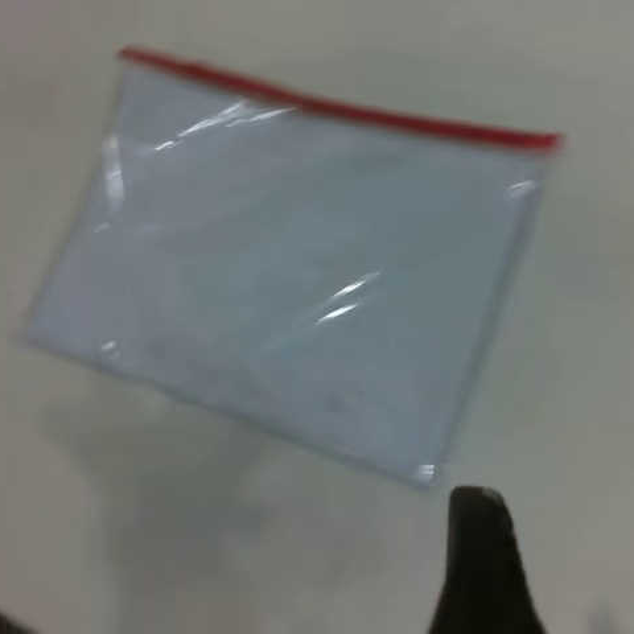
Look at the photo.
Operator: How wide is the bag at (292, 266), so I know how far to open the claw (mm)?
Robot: 227 mm
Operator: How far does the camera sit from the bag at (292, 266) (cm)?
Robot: 51.9 cm
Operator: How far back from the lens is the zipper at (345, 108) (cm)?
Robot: 55.1 cm
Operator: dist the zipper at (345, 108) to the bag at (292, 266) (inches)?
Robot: 4.7 in
